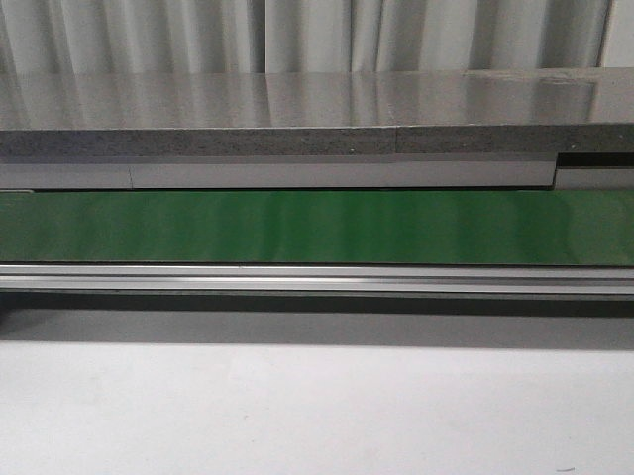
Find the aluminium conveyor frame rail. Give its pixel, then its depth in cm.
(393, 279), 36.0 cm
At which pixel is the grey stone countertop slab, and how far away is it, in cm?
(202, 113), 129.0 cm
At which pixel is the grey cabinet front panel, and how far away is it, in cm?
(419, 171), 67.9 cm
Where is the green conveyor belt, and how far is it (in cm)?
(584, 227), 39.8 cm
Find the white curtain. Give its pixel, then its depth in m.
(38, 37), 1.261 m
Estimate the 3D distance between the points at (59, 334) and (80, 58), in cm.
108.5
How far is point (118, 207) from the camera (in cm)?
46.1
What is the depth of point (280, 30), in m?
1.201
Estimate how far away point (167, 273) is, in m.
0.369
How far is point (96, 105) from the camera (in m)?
1.297
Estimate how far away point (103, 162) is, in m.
0.698
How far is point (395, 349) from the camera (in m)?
0.371
